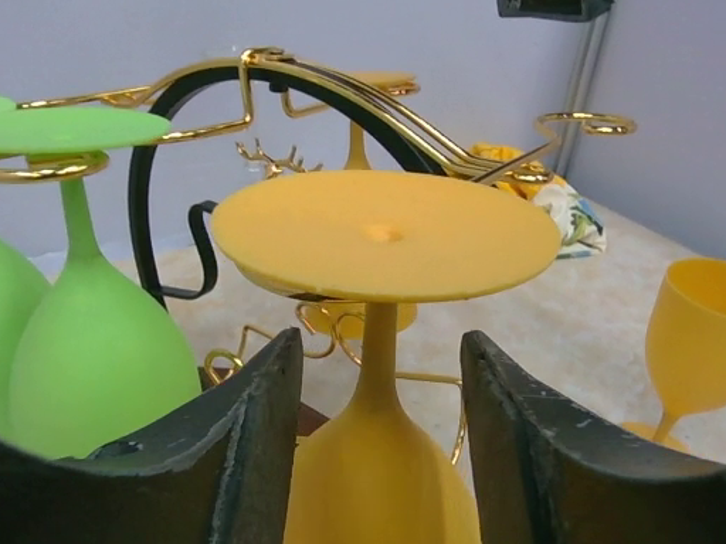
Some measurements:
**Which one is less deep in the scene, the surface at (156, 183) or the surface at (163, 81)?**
the surface at (163, 81)

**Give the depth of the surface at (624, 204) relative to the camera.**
approx. 90.2 centimeters

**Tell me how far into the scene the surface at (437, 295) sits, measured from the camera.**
approx. 9.1 centimeters

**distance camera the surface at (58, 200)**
approx. 61.1 centimeters

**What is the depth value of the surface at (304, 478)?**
approx. 13.8 centimeters

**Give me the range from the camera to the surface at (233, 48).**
approx. 62.5 centimeters

